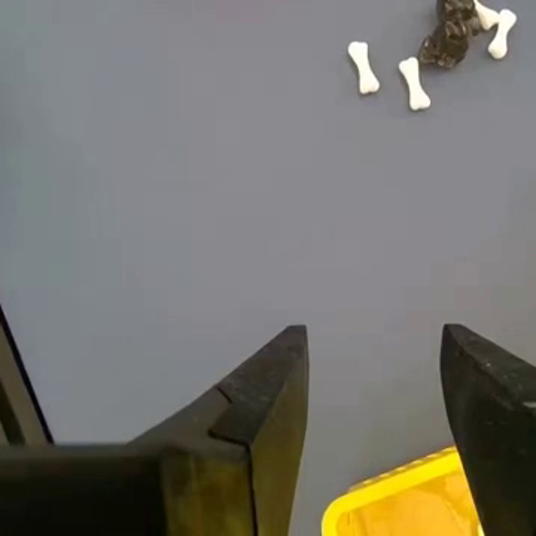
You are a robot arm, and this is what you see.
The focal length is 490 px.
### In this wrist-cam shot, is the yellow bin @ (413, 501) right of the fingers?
yes

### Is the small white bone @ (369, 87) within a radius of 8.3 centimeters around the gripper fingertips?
no

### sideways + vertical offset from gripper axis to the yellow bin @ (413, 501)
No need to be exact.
You'd move 2 centimeters right and 11 centimeters down.

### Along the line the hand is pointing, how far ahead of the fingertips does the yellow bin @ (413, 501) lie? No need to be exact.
The yellow bin @ (413, 501): 6 centimeters.

